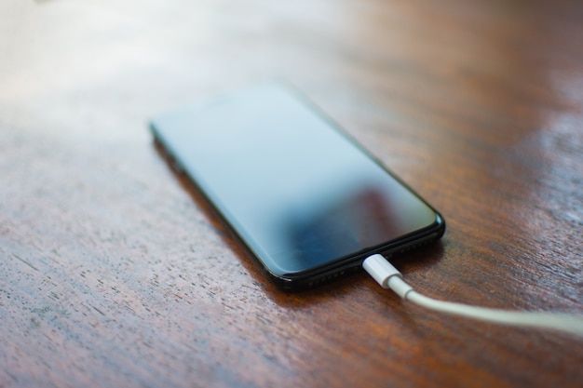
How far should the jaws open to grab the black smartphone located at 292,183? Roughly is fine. Just about 6 cm.
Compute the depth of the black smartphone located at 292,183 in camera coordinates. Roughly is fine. I'd say 38 cm.
